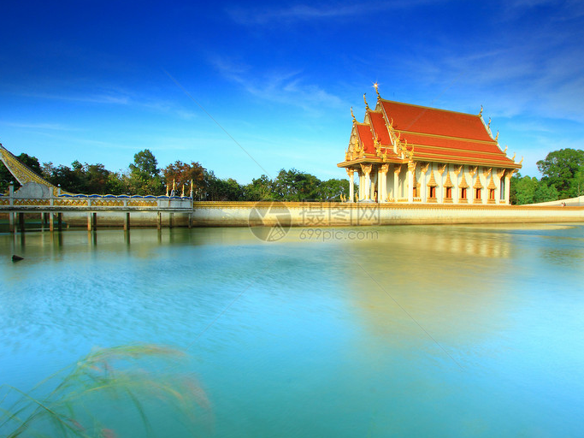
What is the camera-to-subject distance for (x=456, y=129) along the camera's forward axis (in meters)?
30.2

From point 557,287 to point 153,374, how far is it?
7192 mm

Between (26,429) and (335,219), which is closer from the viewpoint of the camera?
(26,429)

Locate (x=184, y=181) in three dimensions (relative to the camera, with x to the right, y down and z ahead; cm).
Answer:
(-850, -296, 3089)

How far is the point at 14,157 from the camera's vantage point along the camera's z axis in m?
19.4

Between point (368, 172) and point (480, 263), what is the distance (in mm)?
16170

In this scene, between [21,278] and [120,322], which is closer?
[120,322]

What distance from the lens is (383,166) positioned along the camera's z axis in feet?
82.1

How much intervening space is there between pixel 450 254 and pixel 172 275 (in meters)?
7.94

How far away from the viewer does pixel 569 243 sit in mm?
14603

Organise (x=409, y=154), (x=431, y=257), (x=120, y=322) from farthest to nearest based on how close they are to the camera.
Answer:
(x=409, y=154) → (x=431, y=257) → (x=120, y=322)

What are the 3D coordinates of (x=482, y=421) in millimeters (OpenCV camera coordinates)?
(1471, 1558, 2845)

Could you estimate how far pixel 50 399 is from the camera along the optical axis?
3375 mm

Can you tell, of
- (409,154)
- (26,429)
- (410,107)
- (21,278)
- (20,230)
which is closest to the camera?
(26,429)

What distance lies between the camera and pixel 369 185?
25891 millimetres

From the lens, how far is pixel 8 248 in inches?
490

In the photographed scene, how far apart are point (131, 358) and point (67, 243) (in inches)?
450

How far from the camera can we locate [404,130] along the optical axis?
27274mm

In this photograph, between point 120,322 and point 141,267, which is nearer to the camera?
point 120,322

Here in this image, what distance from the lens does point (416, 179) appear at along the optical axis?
26.5 metres

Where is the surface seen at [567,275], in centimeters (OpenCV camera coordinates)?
(614, 127, 813)

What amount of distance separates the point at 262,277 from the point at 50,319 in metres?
3.87

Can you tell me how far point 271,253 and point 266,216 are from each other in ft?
29.6
